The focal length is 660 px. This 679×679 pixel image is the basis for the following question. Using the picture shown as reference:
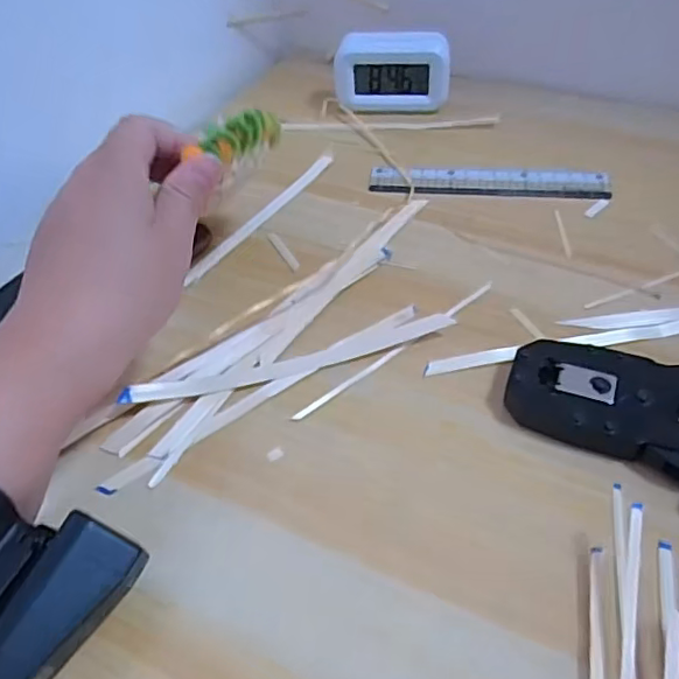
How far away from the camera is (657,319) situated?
35.2cm

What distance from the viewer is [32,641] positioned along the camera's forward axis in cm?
22.7

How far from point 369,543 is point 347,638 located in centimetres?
3.9

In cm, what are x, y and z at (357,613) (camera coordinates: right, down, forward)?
(0.7, 10.7, 25.7)

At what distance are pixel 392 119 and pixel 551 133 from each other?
118 mm

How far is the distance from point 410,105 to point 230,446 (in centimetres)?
31.9

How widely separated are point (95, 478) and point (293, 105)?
14.28 inches

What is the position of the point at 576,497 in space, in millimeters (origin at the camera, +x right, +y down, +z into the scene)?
(102, 68, 283)

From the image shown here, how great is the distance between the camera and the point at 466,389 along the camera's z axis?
1.084ft

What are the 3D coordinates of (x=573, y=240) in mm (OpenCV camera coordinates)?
(142, -60, 399)

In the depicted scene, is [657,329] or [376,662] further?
[657,329]

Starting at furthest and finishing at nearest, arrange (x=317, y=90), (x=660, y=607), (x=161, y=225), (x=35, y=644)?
(x=317, y=90) > (x=161, y=225) > (x=660, y=607) > (x=35, y=644)

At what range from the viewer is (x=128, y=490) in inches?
11.87

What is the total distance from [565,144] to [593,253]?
123 millimetres

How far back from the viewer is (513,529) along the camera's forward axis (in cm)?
27.3

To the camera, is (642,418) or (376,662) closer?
(376,662)

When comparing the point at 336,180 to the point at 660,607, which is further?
the point at 336,180

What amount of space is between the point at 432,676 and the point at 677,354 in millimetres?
195

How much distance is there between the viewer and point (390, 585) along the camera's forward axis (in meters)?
0.263

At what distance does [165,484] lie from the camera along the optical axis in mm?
303

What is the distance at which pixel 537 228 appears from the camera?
1.347 ft

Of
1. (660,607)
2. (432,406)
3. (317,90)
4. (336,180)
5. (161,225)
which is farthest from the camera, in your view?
(317,90)

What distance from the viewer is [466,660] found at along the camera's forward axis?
243 millimetres
